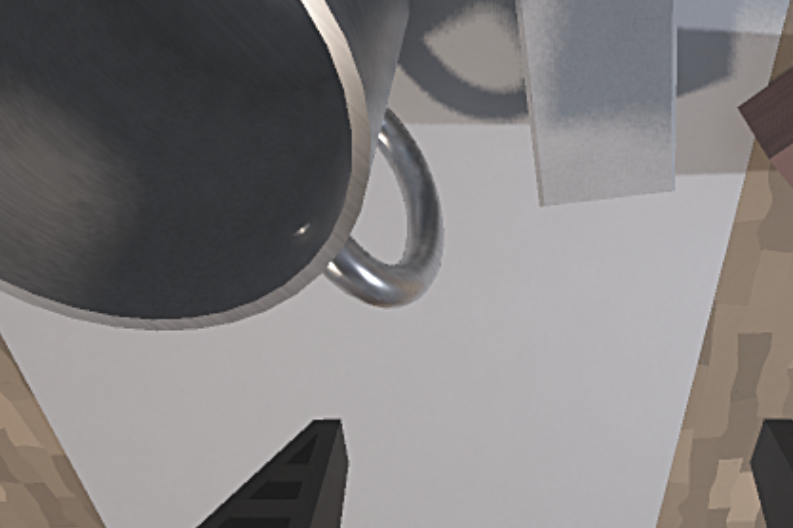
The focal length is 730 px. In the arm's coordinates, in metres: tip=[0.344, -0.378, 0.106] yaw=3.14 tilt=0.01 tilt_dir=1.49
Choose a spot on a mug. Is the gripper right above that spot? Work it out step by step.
Mug: at (145, 103)
Where the gripper would land: (520, 96)
Error right in the image ≈ -0.101 m
Error up in the image ≈ 0.015 m
Image right, in the arm's axes = (cos(yaw), sin(yaw)) = (cos(3.14), sin(3.14)) = (-1.000, 0.002)
Image up, in the arm's axes = (-sin(yaw), cos(yaw)) = (-0.002, -1.000)
Move = error right × image right + error up × image up = -0.101 × (-1.000, 0.002) + 0.015 × (-0.002, -1.000) = (0.101, -0.015) m
Target = tip + move = (0.344, -0.378) + (0.101, -0.015) = (0.445, -0.393) m
Length of the move = √(0.101² + (-0.015)²) = 0.102 m
Lined up (within 0.02 m)? 0.102 ≥ 0.02, so no
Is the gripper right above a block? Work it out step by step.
Block: at (598, 48)
Where the gripper would land: (520, 96)
Error right in the image ≈ 0.016 m
Error up in the image ≈ 0.035 m
Image right, in the arm's axes = (cos(yaw), sin(yaw)) = (cos(3.14), sin(3.14)) = (-1.000, 0.002)
Image up, in the arm's axes = (-sin(yaw), cos(yaw)) = (-0.002, -1.000)
Move = error right × image right + error up × image up = 0.016 × (-1.000, 0.002) + 0.035 × (-0.002, -1.000) = (-0.016, -0.035) m
Target = tip + move = (0.344, -0.378) + (-0.016, -0.035) = (0.328, -0.413) m
Length of the move = √((-0.016)² + (-0.035)²) = 0.038 m
Lined up (within 0.02 m)? 0.038 ≥ 0.02, so no
